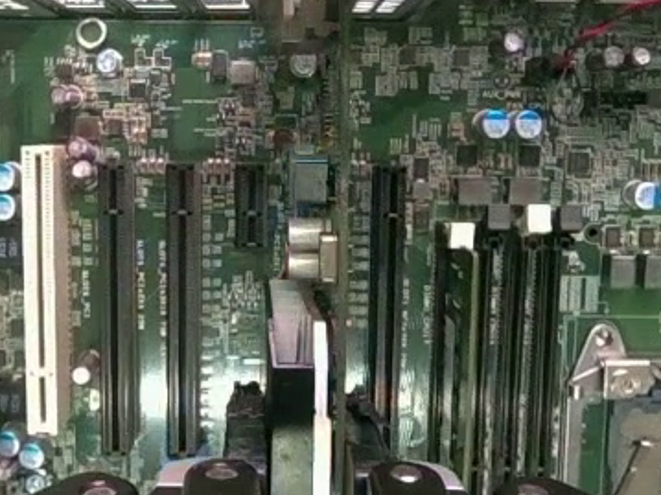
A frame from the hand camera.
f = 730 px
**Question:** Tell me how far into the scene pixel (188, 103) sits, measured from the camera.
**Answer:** 8.4 inches.

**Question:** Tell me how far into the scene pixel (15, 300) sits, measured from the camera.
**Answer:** 8.6 inches.

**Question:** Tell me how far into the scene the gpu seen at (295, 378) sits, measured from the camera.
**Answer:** 5.2 inches.

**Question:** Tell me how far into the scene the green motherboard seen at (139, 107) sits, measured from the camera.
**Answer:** 8.4 inches.

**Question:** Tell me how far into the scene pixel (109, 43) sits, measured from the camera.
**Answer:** 8.2 inches.

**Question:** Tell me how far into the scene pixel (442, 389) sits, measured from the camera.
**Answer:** 9.1 inches.

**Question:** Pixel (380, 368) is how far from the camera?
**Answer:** 9.0 inches.

